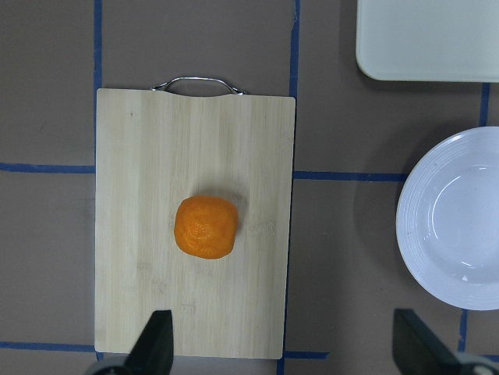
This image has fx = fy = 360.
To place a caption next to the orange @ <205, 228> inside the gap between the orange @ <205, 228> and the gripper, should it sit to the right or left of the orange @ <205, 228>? right
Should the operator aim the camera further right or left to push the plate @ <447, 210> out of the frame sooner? left
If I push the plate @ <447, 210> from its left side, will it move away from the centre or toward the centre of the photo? away from the centre
